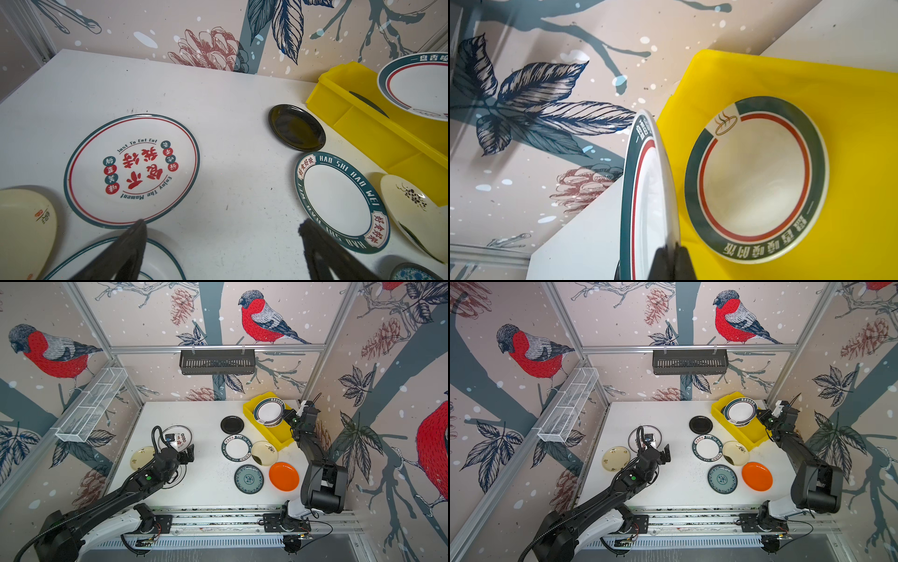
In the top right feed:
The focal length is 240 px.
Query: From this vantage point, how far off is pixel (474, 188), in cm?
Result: ~58.6 cm
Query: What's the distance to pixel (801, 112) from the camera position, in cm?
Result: ~27.3 cm
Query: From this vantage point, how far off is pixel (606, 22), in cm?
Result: ~34.4 cm
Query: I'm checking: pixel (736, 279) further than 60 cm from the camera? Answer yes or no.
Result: No
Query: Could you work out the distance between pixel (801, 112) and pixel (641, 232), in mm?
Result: ~215 mm
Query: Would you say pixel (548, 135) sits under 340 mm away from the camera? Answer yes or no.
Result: No
